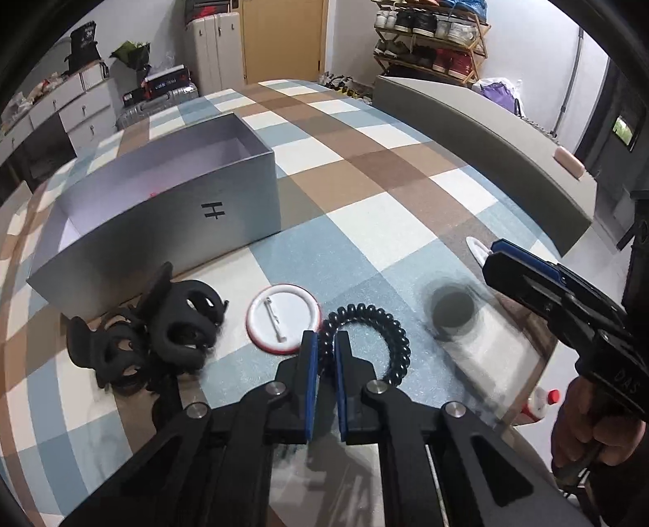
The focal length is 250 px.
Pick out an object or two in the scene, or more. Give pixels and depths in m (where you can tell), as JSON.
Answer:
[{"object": "small red-capped bottle", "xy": [545, 402]}, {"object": "black spiral hair tie", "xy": [389, 337]}, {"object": "open grey box", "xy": [159, 218], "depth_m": 0.116}]

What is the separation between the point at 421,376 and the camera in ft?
0.404

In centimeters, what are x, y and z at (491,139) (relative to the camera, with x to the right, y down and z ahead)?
(22.3, -17.1, 25.6)

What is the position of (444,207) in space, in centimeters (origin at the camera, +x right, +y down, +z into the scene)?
(11.0, -5.3, 21.2)

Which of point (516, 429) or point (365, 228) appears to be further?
point (365, 228)

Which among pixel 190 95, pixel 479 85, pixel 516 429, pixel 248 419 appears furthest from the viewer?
pixel 190 95

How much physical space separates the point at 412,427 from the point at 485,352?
4.23 inches

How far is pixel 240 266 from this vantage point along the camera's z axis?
161 mm

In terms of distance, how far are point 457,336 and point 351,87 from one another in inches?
80.69

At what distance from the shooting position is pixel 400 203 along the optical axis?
0.210m

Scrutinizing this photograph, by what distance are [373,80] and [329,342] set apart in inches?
84.96

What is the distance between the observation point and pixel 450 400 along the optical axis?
4.47 inches

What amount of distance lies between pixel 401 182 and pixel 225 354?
20.8 centimetres

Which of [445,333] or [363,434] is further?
[445,333]

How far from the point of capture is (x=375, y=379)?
8.5cm

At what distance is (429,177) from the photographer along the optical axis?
0.791 feet

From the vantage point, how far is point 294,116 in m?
0.321

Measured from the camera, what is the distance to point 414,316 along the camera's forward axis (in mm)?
146
